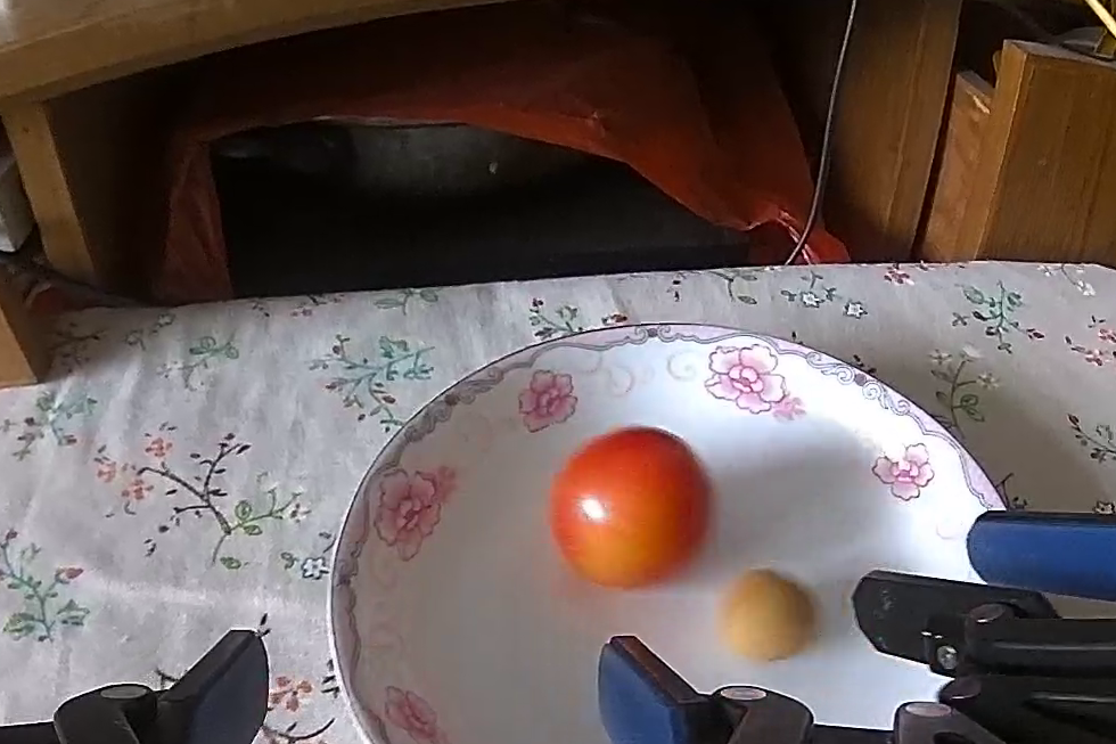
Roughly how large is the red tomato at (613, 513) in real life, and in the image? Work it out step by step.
Real size ≈ 4.3 cm
Edges: (553, 533), (707, 482)
Size in pixels = √((707 − 553)² + (533 − 482)²) = 162 px
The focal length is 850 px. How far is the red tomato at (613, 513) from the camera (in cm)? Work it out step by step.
Depth = focal length × real size ÷ size in pixels = 850 × 4.3 ÷ 162 = 22.6 cm
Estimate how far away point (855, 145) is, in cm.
42.4
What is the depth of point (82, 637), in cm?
23.6
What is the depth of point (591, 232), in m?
0.407
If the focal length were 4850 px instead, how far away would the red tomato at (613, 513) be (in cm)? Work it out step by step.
Depth = focal length × real size ÷ size in pixels = 4850 × 4.3 ÷ 162 = 128.7 cm
